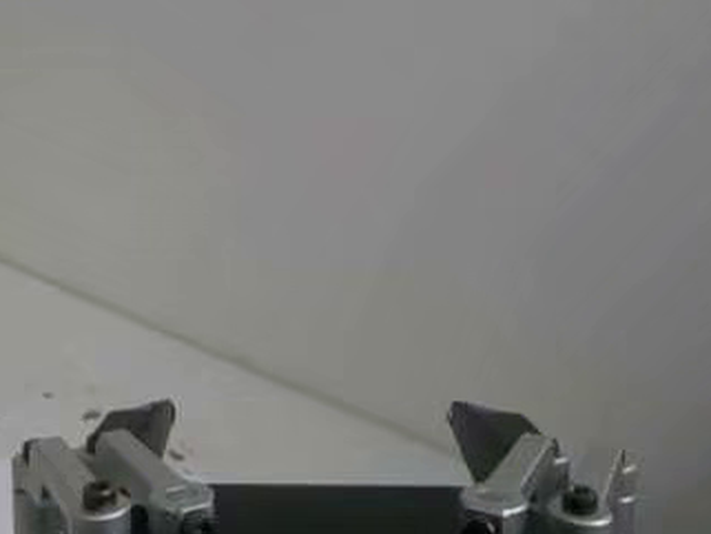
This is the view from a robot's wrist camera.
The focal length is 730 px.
**Question:** Where along the depth axis is point (45, 47), counting from the camera?
**Answer:** about 52.4 cm

**Question:** I want to know how far point (27, 306) is from the camera.
**Answer:** about 50.6 cm

**Question:** depth of point (167, 315)
**Answer:** about 55.8 cm

**Question:** Distance of point (116, 76) from the lens?
**Answer:** about 52.2 cm

**Question:** Range to point (324, 519)?
**Answer:** about 15.2 cm

**Question:** Estimate the camera's range to point (455, 260).
**Answer:** about 52.3 cm

**Question:** From this vantage point, how far off is point (421, 36)?
**Answer:** about 49.3 cm

